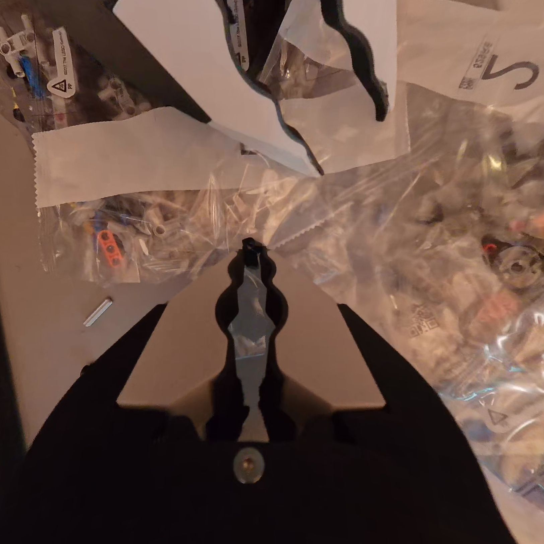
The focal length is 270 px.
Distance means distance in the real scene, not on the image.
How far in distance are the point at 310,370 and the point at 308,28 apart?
0.577 feet

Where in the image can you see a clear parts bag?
(243, 221)

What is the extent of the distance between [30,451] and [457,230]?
0.183 meters

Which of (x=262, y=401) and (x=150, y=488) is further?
(x=262, y=401)

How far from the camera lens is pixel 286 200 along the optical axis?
157mm

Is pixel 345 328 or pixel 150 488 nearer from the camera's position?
pixel 150 488

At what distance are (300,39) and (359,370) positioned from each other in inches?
6.76

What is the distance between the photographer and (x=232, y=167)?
6.01 inches

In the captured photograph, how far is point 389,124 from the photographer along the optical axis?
0.153 m

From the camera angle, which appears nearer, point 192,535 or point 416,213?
point 192,535

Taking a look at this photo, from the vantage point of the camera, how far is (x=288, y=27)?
149 millimetres

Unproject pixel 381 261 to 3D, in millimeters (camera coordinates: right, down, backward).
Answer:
(61, -6, -157)

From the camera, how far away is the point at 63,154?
13.4 cm

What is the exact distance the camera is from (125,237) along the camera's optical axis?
0.541 ft

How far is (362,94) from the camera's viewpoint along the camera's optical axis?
0.497 ft

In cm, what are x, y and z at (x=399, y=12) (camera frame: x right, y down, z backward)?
(6.7, -13.8, -15.3)

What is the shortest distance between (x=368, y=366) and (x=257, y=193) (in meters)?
0.113

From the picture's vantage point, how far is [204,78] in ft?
0.310
